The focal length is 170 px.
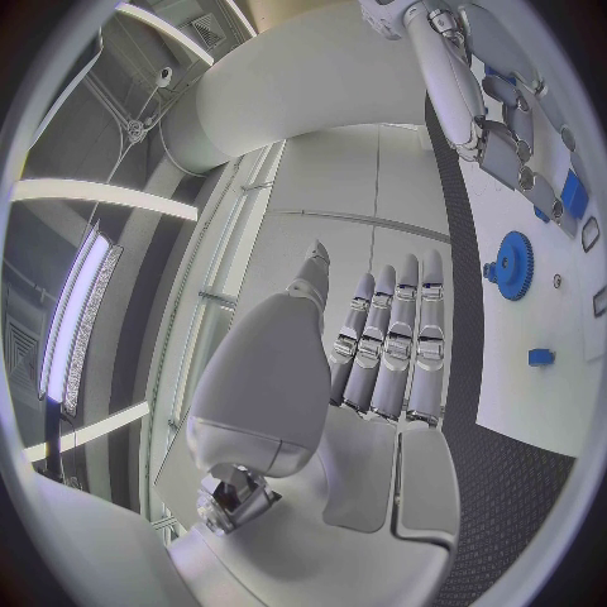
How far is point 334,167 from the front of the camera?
123.8cm

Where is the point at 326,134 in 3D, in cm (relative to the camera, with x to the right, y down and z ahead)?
(19.5, -134.8, 135.9)

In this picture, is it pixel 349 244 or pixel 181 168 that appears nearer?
pixel 349 244

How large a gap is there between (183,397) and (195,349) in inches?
20.51

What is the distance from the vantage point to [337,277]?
1047 millimetres

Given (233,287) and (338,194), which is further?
(233,287)

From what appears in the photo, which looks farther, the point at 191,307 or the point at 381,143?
the point at 191,307

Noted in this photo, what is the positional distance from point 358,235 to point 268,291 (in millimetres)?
669

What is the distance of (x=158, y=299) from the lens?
169.8 centimetres

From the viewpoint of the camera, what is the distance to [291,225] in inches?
48.34

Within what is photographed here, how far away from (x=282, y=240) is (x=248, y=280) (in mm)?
346

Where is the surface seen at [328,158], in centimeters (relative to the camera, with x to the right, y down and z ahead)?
(18.4, -103.0, 127.9)

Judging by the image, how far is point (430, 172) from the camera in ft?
3.276

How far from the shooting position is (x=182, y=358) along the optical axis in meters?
1.755

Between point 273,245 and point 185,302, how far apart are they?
4.426 ft

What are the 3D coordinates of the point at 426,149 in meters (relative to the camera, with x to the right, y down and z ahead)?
(1.036, -1.086, 1.034)

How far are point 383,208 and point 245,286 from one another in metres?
1.092

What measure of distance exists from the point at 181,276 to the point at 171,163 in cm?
127.4

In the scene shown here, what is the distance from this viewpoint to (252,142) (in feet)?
4.198

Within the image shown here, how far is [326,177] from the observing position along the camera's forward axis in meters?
1.235

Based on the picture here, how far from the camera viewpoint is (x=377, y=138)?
119.5 centimetres
